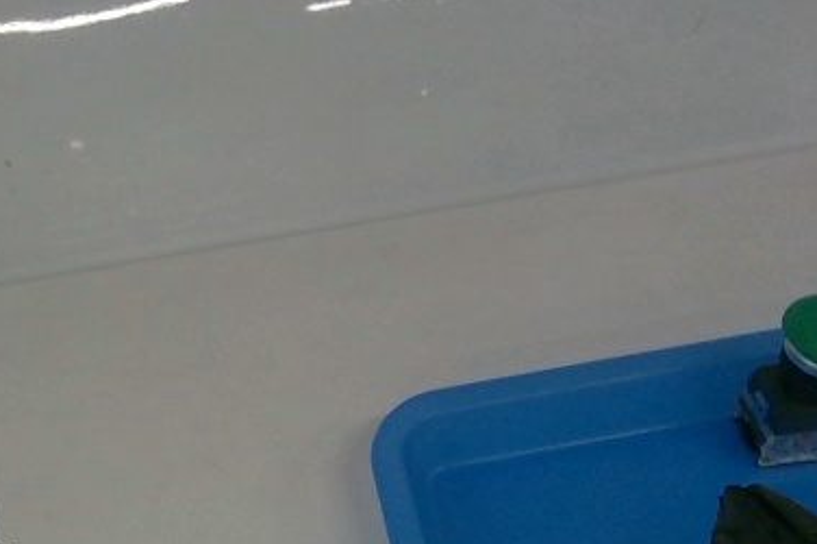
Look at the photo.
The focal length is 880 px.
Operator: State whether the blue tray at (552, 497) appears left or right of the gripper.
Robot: right
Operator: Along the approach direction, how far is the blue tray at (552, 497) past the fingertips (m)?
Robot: about 0.216 metres
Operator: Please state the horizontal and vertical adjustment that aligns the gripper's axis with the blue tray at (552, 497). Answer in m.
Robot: 0.109 metres right / 0.187 metres down
